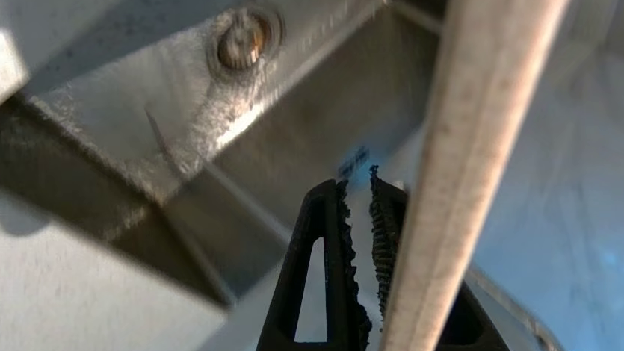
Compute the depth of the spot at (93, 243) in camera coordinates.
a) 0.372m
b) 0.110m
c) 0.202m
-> a
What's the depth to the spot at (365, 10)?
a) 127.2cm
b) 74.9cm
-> b
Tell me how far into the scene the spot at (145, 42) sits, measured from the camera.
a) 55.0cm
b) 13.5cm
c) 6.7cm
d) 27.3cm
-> a
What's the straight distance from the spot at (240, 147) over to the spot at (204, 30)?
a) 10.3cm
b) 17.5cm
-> b
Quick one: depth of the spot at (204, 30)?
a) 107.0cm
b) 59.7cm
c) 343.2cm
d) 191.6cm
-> b
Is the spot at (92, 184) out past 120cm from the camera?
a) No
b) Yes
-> a
